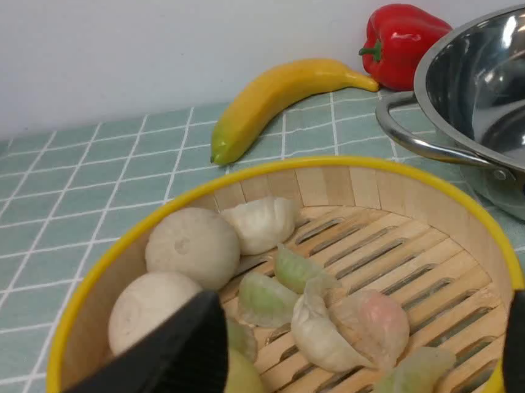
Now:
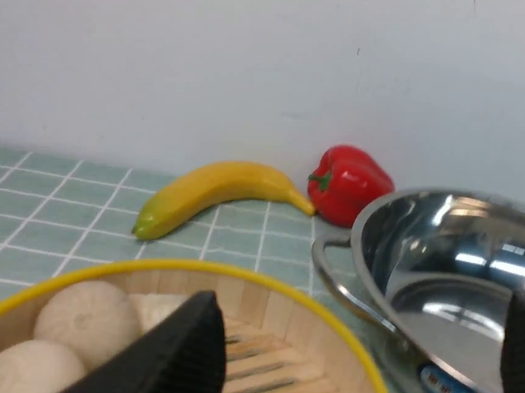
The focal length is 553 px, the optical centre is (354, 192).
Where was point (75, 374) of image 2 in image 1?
[190, 291]
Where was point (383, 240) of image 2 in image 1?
[452, 84]
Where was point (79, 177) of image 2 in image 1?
[149, 130]
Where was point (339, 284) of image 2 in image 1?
[415, 138]
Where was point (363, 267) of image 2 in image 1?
[437, 116]
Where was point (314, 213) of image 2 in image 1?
[378, 87]
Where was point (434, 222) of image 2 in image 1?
[503, 47]
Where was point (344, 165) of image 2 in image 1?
[390, 27]
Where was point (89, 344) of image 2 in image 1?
[195, 264]
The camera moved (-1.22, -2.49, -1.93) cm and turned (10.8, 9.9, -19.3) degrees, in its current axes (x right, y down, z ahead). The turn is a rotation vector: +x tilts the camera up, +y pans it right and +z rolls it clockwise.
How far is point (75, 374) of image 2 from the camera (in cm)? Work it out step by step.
In image 1: (190, 291)
Lens distortion: small
Without the rotation = (190, 291) rotated by (-10.8, -9.9, 19.3) degrees = (24, 328)
Disparity in x = 24 - 75 = -51 px
Pixels from centre = 24 - 354 = -330 px
Depth = (focal length * move right - pixels from centre * move ahead) / disparity = (553 * (-1.22) - (-330) * (-1.93)) / (-51) = (-674.66 - 636.9) / (-51) = -1311.56 / (-51) = 25.7 cm
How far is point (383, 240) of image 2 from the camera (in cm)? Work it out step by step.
In image 1: (452, 84)
Lens distortion: small
Without the rotation = (452, 84) rotated by (-10.8, -9.9, 19.3) degrees = (368, 210)
Disparity in y = 210 - 240 = -30 px
Pixels from centre = 210 - 192 = 18 px
Depth = (focal length * move down - pixels from centre * move ahead) / disparity = (553 * (-2.49) - 18 * (-1.93)) / (-30) = (-1376.97 - (-34.74)) / (-30) = -1342.23 / (-30) = 44.7 cm
